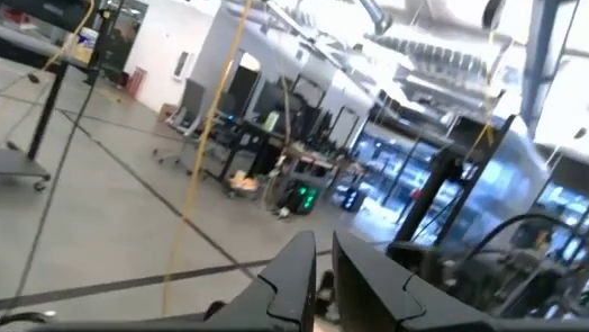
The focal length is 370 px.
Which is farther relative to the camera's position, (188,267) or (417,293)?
(188,267)

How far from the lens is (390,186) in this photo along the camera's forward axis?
16.955 feet

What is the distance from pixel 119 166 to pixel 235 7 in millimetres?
2921

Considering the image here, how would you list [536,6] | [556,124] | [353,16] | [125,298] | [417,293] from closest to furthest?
[417,293], [125,298], [536,6], [556,124], [353,16]

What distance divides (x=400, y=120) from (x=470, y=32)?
4.552 feet

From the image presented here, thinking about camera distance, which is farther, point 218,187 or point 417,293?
point 218,187

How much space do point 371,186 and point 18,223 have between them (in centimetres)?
413.3

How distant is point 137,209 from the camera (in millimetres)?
3094

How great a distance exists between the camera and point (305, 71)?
17.453 ft

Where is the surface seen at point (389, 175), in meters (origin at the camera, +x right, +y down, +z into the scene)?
(1.336, 0.131, 5.163)

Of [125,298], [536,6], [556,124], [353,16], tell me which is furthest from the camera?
[353,16]

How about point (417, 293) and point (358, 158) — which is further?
point (358, 158)

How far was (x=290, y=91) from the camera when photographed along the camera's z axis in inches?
211.02

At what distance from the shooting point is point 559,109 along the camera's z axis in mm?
4030

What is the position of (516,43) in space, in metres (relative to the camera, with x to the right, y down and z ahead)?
(2.377, -1.310, 3.958)

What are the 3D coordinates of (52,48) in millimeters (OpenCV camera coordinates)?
(-1541, -743, 2288)

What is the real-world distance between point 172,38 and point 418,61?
3.638 metres

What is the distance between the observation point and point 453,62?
174.40 inches

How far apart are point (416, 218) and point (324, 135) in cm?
419.3

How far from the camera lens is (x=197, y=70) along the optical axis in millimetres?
5532

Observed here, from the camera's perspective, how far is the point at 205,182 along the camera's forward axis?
4751 mm

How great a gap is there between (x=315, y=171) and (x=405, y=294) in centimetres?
501.6

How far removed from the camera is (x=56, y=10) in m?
2.215
